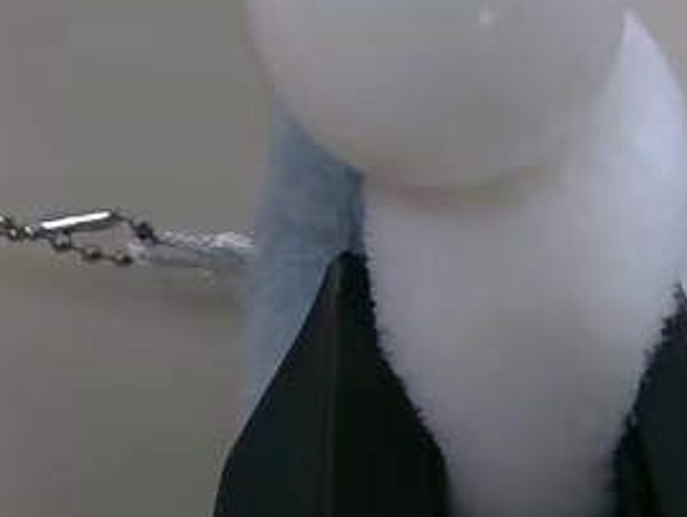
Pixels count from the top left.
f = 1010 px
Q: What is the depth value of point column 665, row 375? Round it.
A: 7 cm
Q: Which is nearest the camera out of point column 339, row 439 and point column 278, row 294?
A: point column 339, row 439
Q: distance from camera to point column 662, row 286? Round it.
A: 7 cm
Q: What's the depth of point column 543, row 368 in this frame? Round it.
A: 6 cm
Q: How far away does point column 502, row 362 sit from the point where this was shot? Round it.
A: 6 cm
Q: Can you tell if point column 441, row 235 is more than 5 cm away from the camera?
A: yes
